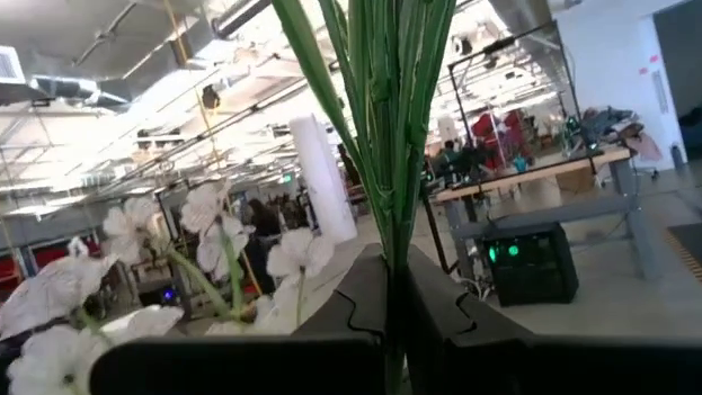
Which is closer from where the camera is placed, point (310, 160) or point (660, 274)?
point (660, 274)

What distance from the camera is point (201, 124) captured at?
4651 mm

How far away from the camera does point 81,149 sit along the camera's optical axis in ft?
14.260

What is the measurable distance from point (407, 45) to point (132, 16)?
14.008 feet

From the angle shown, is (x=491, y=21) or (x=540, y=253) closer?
(x=540, y=253)

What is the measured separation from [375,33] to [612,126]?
345.7 centimetres

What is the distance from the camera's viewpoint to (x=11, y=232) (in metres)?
3.839

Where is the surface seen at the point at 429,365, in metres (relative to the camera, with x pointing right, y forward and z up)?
(0.015, 0.067, -0.031)

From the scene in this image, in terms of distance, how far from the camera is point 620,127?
2825 millimetres

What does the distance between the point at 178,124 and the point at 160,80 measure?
1.940 ft

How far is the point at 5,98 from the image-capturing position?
11.434 ft

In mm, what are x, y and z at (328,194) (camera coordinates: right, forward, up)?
(-257, 4187, 38)

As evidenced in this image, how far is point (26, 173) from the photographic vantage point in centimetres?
402.8

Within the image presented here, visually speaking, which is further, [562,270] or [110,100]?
[110,100]

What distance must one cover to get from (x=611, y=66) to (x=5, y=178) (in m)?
6.807

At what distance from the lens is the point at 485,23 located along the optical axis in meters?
4.072

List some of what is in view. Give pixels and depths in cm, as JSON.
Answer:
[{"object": "green stems", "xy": [388, 119], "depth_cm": 9.2}]

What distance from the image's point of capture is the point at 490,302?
2.663 m
